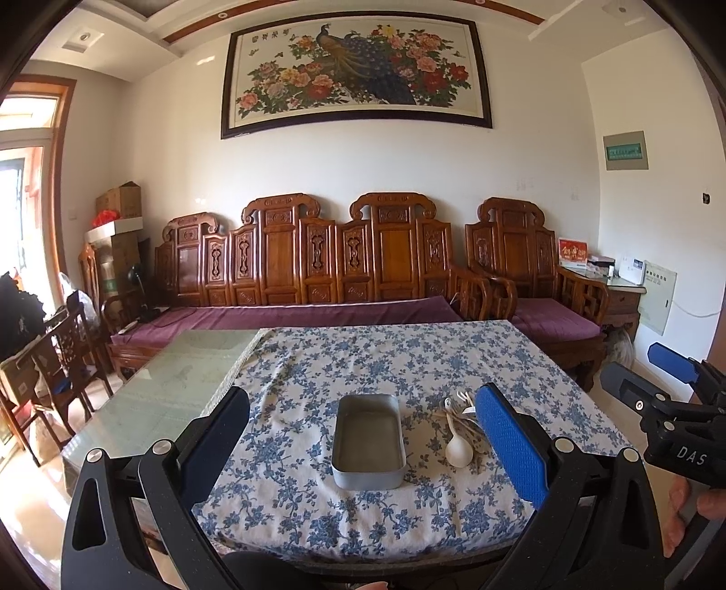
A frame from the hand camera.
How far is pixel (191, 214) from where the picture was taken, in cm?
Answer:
Along the camera's viewing axis, pixel (191, 214) is 162.1 cm out.
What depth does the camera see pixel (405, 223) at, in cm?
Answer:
Pixel (405, 223) lies at roughly 161.7 cm from the camera.
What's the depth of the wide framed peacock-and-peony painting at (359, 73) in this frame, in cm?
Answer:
The depth of the wide framed peacock-and-peony painting at (359, 73) is 132.6 cm.
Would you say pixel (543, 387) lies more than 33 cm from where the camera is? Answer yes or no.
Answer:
yes
